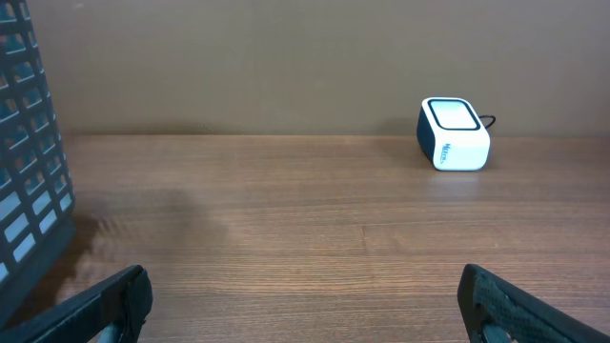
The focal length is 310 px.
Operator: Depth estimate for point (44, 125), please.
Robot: 29.7cm
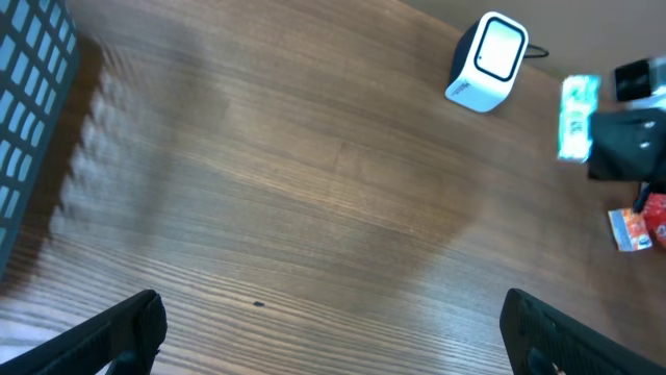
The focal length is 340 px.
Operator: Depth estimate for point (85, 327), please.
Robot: 7.1cm
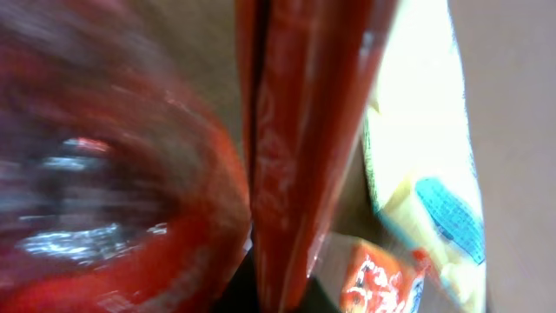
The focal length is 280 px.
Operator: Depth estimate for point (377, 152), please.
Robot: 17.2cm
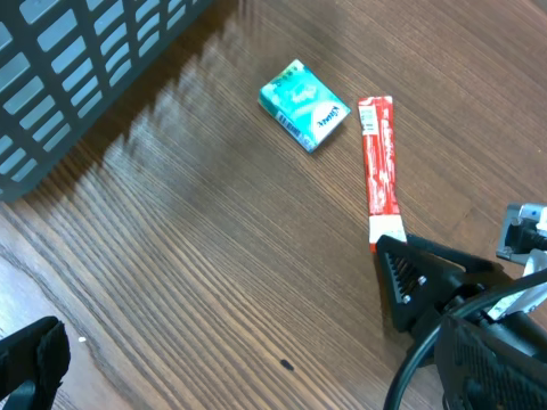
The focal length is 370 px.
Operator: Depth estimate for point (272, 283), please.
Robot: 32.5cm
